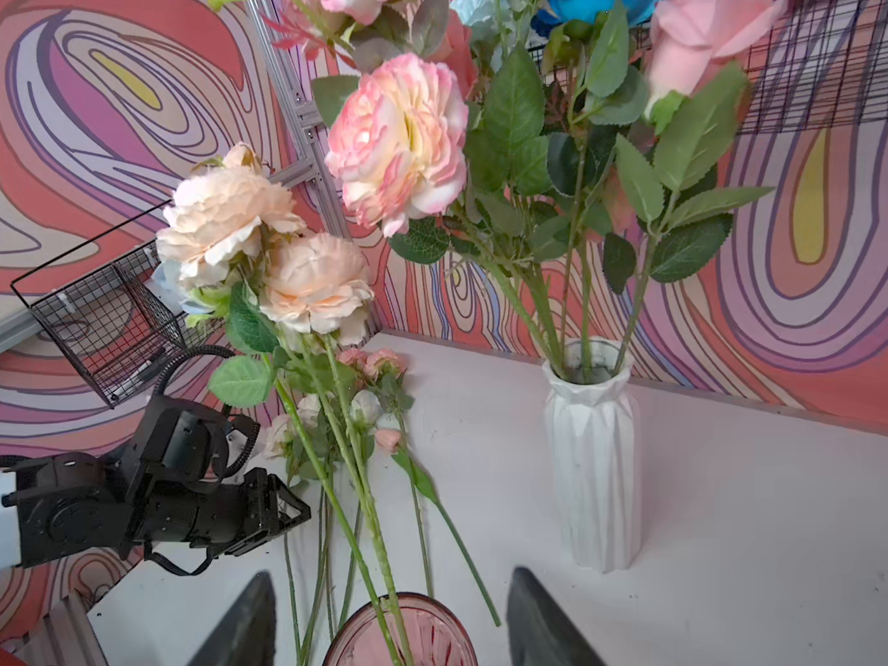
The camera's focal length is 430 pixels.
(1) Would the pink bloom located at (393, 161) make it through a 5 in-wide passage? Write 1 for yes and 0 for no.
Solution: 1
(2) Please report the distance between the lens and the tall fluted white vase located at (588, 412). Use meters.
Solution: 0.356 m.
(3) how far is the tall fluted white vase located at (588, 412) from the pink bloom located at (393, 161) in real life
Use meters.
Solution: 0.267 m.
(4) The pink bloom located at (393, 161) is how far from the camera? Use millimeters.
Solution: 193 mm.
